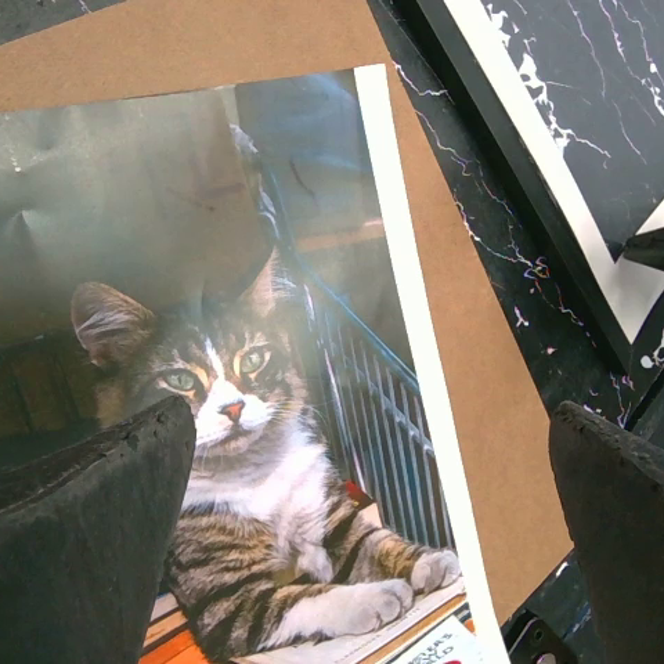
State whether the brown backing board located at (151, 47) appears left or right of the gripper. Answer: Left.
Tell me the distance between the camera and the brown backing board located at (151, 47). Report lengths in mm. Answer: 256mm.
